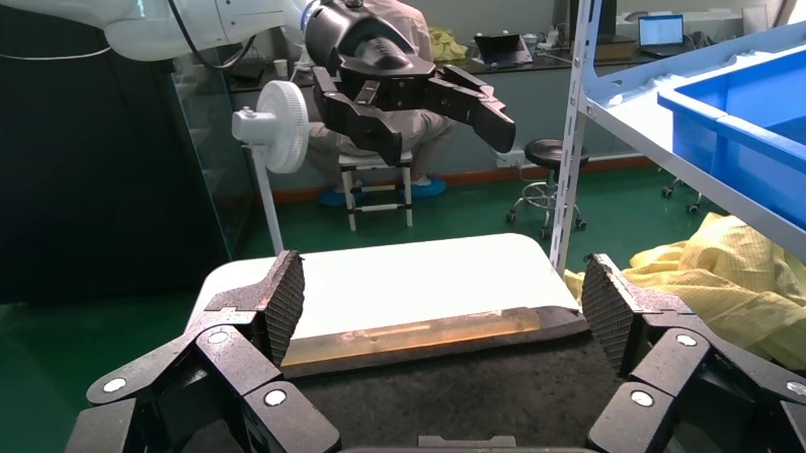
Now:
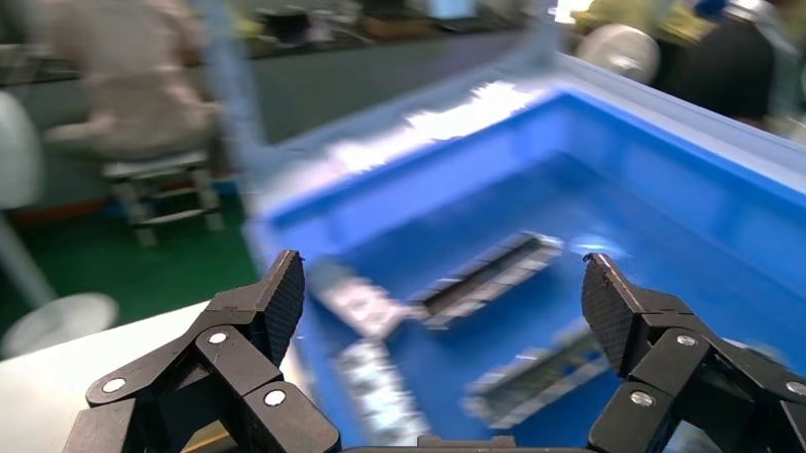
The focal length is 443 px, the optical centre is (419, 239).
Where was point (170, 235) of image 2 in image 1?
[370, 225]
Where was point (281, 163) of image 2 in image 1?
[606, 92]
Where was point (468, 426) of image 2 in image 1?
out of view
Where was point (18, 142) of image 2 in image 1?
[296, 120]
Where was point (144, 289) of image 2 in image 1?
hidden
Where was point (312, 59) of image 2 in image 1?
[517, 78]
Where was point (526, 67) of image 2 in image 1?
out of view
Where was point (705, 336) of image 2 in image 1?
on the gripper
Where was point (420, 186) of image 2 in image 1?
out of view
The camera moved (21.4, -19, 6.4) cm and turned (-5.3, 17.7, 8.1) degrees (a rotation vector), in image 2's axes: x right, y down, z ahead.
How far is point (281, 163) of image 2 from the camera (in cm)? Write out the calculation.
Match in image 1: (606, 92)
Lens distortion: small
Corrected for the turn = (606, 92) rotated by (5.3, -17.7, -8.1) degrees = (439, 42)
Parallax in x = 439 - 281 = 158 px
Pixels from centre = 439 - 419 = 20 px
Depth = (focal length × move right - pixels from centre × move ahead) / parallax = (443 × 21.4 - 20 × 6.4) / 158 = (9480.2 - 128) / 158 = 9352.2 / 158 = 59.2 cm
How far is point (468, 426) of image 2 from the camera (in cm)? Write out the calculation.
Match in image 1: out of view, so can't triangulate
Depth ≈ 29.2 cm
